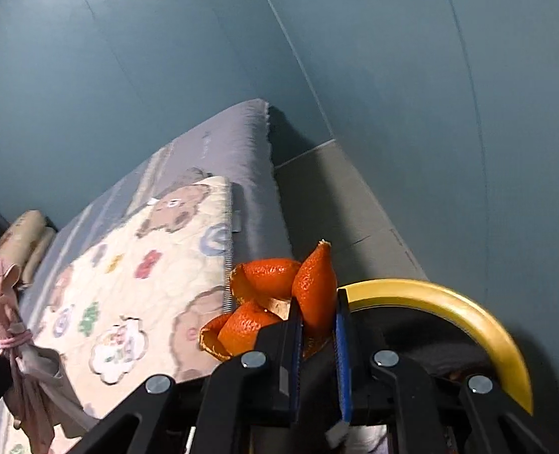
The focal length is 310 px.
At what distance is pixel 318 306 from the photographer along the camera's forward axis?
10.6 cm

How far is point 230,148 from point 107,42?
113.5 cm

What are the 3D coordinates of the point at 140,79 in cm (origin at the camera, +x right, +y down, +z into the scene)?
(-80.3, -80.8, 146.3)

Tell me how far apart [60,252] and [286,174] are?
1423 millimetres

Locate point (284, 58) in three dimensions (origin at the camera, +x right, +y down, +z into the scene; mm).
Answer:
(5, -898, 1484)

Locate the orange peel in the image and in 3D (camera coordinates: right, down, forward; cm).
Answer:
[276,302], at (-0.2, 3.4, 13.8)

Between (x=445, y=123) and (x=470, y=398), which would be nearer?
(x=470, y=398)

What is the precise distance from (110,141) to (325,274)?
1950 mm

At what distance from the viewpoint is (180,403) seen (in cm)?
7.2

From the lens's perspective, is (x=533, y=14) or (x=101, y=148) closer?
(x=533, y=14)

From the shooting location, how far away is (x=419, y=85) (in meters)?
0.317

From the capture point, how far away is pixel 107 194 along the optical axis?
5.597 ft

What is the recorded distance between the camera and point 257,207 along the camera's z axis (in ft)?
2.438

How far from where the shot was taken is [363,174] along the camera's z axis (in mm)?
1248

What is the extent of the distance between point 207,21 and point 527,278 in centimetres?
168.8

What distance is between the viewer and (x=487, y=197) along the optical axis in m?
0.278

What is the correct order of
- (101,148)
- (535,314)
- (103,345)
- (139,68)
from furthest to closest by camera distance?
1. (101,148)
2. (139,68)
3. (103,345)
4. (535,314)

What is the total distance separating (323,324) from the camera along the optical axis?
0.347 feet
